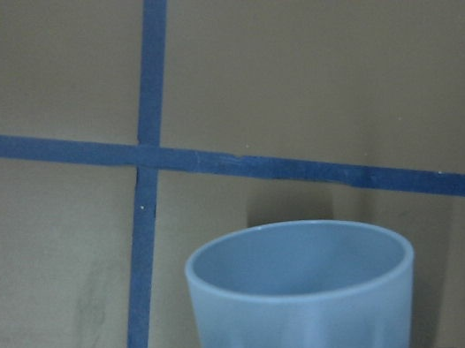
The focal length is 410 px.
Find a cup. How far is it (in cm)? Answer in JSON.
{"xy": [302, 302], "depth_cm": 13.0}
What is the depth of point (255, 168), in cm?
18.5
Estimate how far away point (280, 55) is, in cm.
17.9
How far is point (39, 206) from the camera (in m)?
0.188
